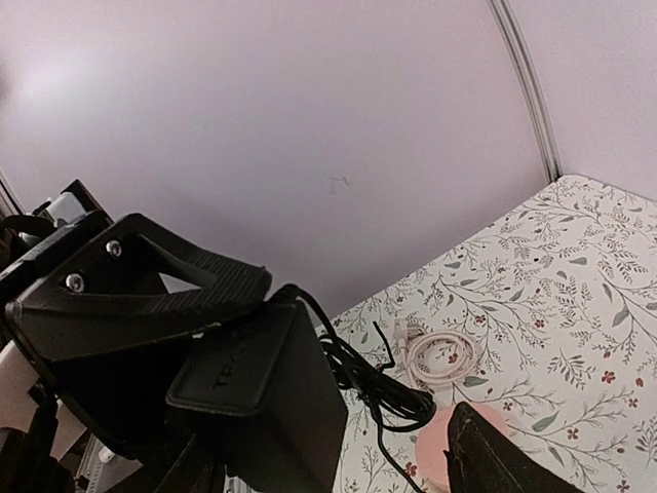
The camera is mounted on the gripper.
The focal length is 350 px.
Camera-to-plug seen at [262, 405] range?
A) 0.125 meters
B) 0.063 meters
B)
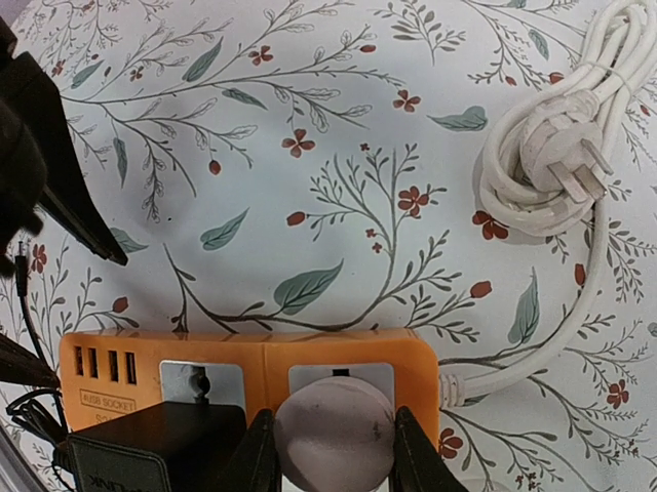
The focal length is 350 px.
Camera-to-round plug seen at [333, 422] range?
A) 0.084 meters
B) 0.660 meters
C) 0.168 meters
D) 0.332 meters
A)
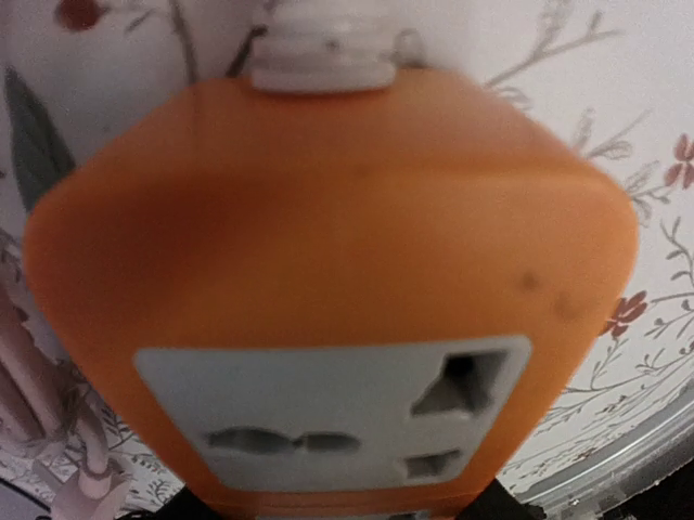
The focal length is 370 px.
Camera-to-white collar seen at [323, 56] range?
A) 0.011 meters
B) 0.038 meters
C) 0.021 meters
B)
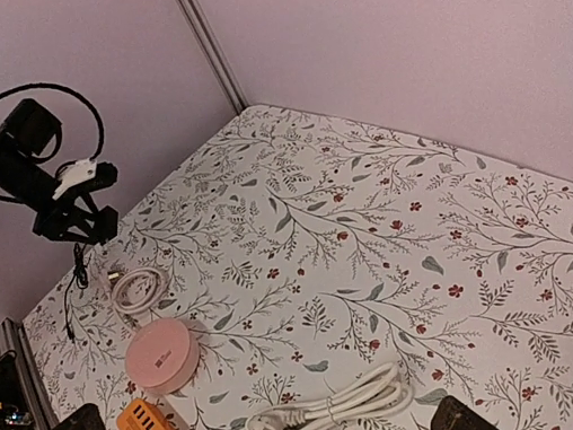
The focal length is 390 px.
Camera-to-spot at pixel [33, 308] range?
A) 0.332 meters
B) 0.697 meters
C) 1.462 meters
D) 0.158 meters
B)
